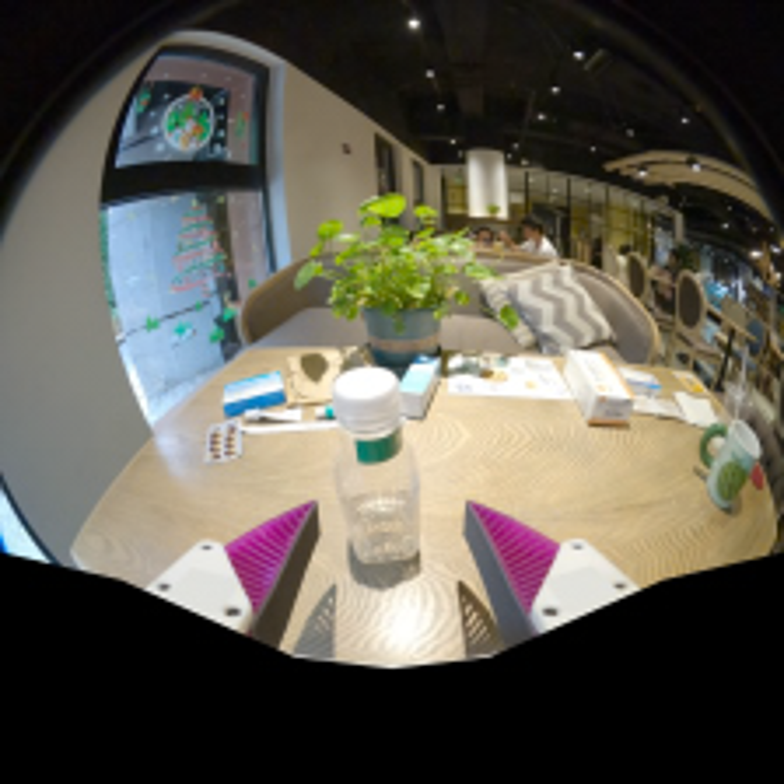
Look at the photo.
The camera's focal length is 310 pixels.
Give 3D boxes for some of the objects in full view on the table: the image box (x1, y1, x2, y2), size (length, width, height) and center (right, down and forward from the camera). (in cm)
- clear plastic bottle: [332, 368, 420, 564], [5.2, 4.4, 16.1], [-0.8, 6.9, 20.7] cm

